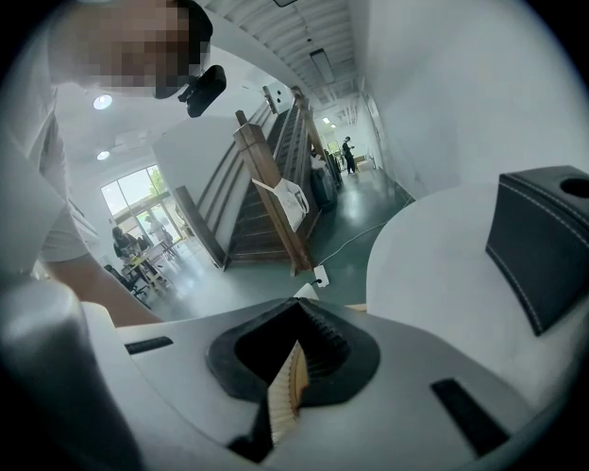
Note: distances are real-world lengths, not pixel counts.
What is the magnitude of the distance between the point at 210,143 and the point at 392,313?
294.5 cm

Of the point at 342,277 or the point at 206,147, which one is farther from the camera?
the point at 206,147

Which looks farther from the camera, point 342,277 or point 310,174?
point 310,174

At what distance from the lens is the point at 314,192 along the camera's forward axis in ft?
7.089

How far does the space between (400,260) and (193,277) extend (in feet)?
9.296

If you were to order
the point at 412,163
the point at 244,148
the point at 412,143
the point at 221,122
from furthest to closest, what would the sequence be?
the point at 221,122
the point at 412,163
the point at 412,143
the point at 244,148

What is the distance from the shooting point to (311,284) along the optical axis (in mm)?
1105

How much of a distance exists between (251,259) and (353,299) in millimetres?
1393

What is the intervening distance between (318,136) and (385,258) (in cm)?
287.6

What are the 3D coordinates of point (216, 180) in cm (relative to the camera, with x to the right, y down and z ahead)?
(-127.3, -88.1, 207.7)

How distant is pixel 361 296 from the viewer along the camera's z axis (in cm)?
90.0

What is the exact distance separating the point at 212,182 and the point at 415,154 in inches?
106.11

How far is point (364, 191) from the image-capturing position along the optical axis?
8.299 feet

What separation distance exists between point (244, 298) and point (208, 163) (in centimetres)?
208.3

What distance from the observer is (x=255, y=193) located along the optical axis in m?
2.450

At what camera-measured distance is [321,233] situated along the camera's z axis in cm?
179.4

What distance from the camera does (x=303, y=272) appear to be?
134.1cm

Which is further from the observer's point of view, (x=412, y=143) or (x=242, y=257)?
(x=242, y=257)

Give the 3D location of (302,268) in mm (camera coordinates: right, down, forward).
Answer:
(75, 314, 1334)

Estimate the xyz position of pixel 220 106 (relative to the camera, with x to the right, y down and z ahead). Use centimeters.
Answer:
(-159.8, -271.6, 217.6)

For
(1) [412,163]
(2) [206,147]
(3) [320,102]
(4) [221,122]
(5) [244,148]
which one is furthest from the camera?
(3) [320,102]

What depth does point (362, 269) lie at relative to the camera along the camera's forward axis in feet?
3.542

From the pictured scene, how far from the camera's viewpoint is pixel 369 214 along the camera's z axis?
1733 millimetres
